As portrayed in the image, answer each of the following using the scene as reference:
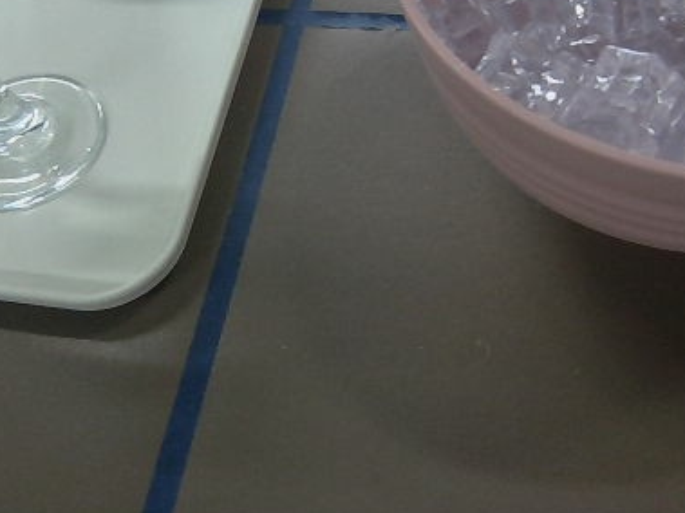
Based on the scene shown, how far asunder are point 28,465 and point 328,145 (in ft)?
0.52

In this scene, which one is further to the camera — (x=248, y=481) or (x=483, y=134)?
(x=248, y=481)

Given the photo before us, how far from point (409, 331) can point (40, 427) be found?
0.13 metres

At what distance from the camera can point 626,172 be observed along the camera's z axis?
0.682ft

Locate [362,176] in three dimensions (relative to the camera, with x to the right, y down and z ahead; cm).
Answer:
(0.8, -3.1, 32.6)

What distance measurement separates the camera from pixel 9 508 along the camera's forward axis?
27.8 cm

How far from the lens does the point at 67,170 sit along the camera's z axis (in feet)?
1.12

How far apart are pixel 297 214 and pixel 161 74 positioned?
3.88 inches

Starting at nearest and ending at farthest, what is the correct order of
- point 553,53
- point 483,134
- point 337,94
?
point 483,134
point 553,53
point 337,94

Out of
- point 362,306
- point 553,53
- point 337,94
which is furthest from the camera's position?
point 337,94

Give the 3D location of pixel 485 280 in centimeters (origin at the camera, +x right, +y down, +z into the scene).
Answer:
(5.0, 0.9, 29.8)

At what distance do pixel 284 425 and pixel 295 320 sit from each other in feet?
0.12

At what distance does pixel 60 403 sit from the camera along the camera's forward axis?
294 mm

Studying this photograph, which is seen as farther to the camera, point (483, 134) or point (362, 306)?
point (362, 306)

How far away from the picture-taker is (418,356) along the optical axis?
287 millimetres

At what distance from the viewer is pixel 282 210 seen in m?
0.32

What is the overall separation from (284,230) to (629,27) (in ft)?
0.46

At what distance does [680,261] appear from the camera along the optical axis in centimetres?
29.2

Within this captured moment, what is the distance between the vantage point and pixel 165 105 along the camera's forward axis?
1.165 ft

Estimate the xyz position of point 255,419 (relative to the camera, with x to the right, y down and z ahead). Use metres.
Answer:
(-0.029, 0.054, 0.283)

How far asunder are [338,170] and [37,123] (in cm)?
12.9

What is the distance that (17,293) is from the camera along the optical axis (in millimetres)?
307

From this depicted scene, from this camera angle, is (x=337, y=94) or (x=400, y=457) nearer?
(x=400, y=457)
